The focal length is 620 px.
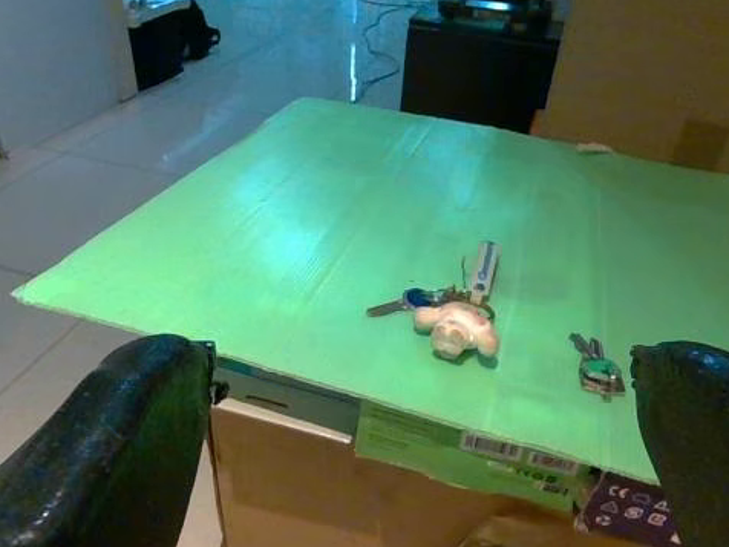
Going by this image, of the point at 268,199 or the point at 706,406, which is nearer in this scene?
the point at 706,406

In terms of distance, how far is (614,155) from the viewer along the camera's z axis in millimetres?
686

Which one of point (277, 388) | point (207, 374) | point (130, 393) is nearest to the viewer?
point (130, 393)

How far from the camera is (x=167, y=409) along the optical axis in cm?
8.2

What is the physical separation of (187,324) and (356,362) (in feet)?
0.350

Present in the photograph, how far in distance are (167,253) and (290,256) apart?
87mm

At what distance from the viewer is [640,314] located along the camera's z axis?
423mm

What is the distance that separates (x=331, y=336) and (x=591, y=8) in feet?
1.550

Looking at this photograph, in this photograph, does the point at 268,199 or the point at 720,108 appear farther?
the point at 720,108

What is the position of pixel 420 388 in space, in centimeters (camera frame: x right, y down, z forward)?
(3.2, 6.6, 34.9)

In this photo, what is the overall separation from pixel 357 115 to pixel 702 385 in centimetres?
68.5

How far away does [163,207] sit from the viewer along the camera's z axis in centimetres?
51.1

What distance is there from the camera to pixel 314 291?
0.419m

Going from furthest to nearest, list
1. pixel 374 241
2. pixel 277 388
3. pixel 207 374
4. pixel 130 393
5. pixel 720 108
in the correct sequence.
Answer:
pixel 720 108 → pixel 374 241 → pixel 277 388 → pixel 207 374 → pixel 130 393

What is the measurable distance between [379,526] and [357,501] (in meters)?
0.030

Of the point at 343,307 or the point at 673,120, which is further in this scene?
the point at 673,120

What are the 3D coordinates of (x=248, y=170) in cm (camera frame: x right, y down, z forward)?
(-10.6, -9.4, 58.1)

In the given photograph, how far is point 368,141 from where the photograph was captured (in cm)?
66.7

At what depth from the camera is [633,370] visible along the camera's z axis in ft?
0.344

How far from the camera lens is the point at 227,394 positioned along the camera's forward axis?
0.384m

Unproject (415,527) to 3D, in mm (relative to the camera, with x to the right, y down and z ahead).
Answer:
(39, 192, 458)

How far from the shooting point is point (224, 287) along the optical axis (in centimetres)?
41.8

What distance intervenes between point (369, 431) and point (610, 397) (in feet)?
0.459
